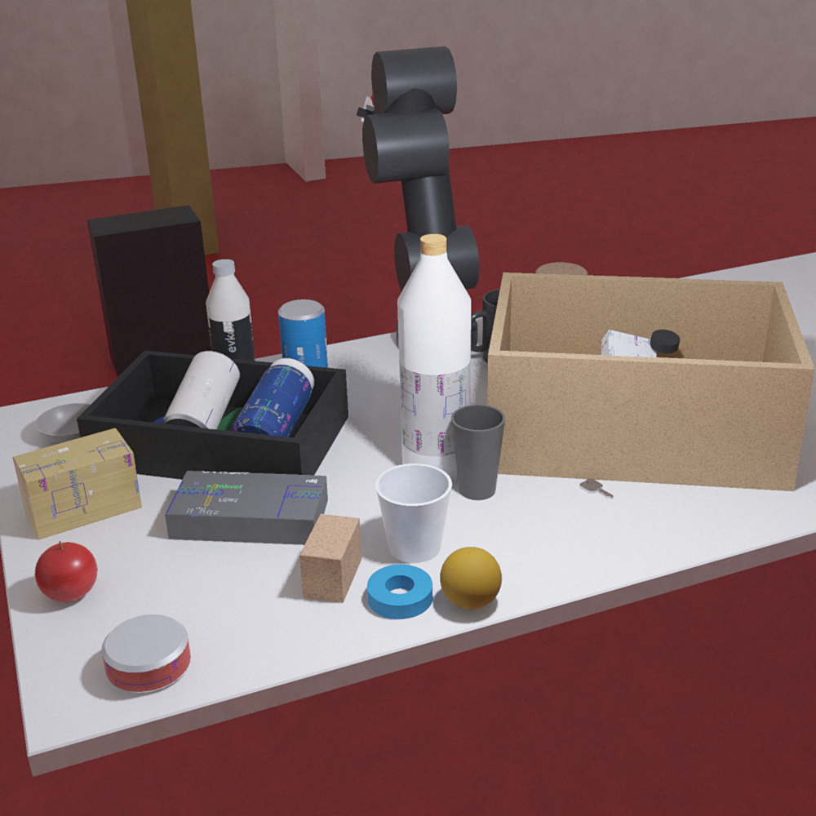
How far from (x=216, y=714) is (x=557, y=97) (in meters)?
4.179

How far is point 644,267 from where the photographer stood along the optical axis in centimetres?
363.3

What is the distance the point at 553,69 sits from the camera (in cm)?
478.5

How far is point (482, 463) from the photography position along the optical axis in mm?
1350

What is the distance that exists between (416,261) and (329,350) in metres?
0.216

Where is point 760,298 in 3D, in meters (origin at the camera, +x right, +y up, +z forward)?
(0.480, 0.150, 1.527)

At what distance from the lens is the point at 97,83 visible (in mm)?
4402

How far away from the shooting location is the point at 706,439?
136.6cm

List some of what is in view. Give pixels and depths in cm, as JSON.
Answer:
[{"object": "box", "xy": [330, 558], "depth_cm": 119.0}, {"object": "bowl", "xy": [61, 422], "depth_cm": 156.0}]

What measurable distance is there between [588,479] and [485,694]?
0.687 metres

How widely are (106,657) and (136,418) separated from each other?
0.534 meters

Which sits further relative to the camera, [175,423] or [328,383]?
[328,383]

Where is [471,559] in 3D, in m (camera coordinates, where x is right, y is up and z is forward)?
(0.066, -0.158, 1.171)

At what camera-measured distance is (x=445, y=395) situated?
1358 mm

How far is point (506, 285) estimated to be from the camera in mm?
1537

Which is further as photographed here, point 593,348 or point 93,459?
point 593,348

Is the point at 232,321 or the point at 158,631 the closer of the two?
the point at 158,631

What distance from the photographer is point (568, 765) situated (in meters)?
1.812
